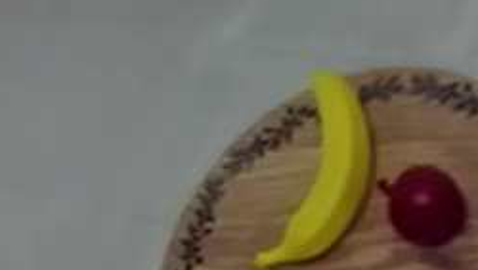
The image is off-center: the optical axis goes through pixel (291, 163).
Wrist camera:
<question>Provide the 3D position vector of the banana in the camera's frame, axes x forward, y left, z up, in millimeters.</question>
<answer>482, -22, -34</answer>
